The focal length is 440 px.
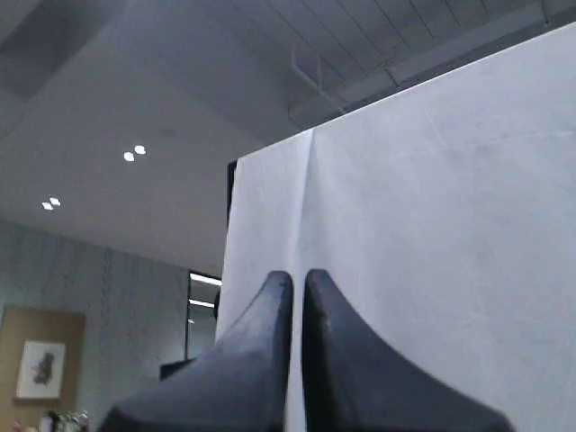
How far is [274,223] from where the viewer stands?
3.358ft

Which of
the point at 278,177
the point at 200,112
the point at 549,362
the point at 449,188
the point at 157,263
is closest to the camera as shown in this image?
the point at 549,362

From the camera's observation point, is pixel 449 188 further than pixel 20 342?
No

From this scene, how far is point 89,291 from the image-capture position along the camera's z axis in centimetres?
547.1

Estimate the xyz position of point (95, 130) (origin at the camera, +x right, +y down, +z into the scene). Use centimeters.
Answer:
(-162.8, -60.1, 380.9)

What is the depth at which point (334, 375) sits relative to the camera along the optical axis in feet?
0.220

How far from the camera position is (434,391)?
6.2 cm

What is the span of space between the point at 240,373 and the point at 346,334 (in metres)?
0.024

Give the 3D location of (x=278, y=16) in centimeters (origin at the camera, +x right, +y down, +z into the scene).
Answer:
(-5.4, -119.3, 289.5)

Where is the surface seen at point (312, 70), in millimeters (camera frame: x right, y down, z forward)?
(195, -978, 3349)

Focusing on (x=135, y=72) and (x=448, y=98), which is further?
(x=135, y=72)

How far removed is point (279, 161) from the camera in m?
1.083

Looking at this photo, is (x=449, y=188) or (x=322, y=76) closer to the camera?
(x=449, y=188)

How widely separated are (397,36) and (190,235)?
3.673 m

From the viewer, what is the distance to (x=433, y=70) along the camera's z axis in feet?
11.088

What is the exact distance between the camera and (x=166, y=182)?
4.589 metres

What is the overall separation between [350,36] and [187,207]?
2810 millimetres

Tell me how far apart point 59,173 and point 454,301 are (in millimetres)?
4425

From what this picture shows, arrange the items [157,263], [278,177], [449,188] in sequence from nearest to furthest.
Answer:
[449,188] → [278,177] → [157,263]

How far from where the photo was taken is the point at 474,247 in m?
0.719

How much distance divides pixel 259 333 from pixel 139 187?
4.828 m

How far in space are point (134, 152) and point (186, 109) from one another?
2.692ft

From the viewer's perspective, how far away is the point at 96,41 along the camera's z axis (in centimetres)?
298.9
